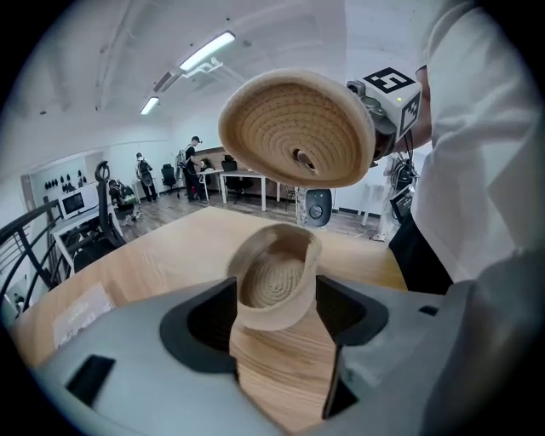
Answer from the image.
larger camera distance the spot at 176,118 or the spot at 206,213	The spot at 176,118
the spot at 190,206 → the spot at 208,178 length	4.4 ft
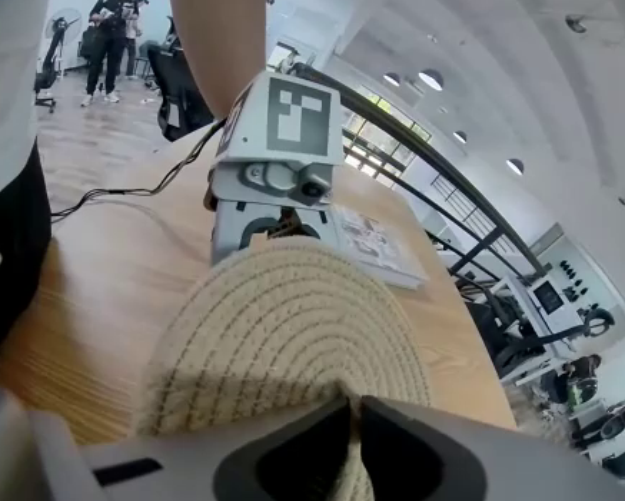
larger camera distance the spot at 203,211 or the spot at 172,287	The spot at 203,211
the spot at 368,244 → the spot at 203,211 length	0.9 ft
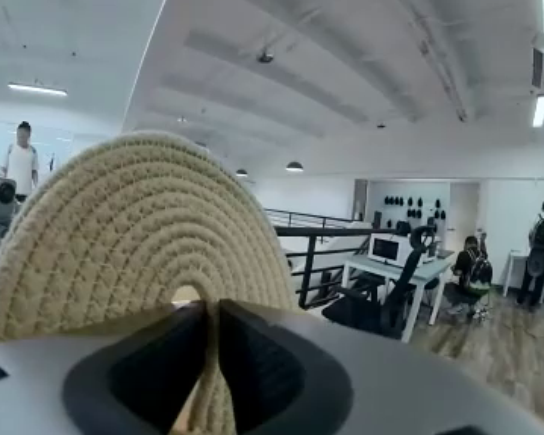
larger camera distance the spot at 141,35 or the spot at 118,0	The spot at 141,35
the spot at 117,9 → the spot at 94,75 length	7.3 ft
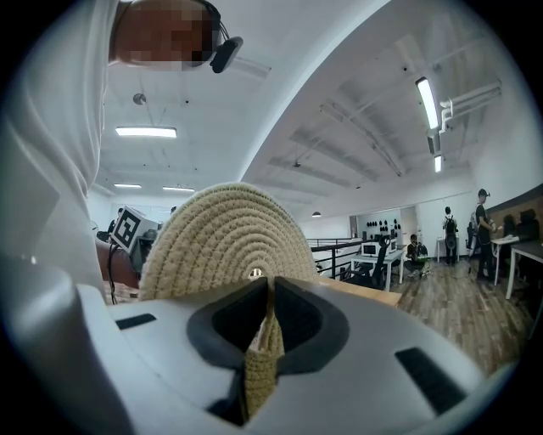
larger camera distance the spot at 238,103 or the spot at 238,154	The spot at 238,154
the spot at 247,138 → the spot at 237,138 length	0.8 ft
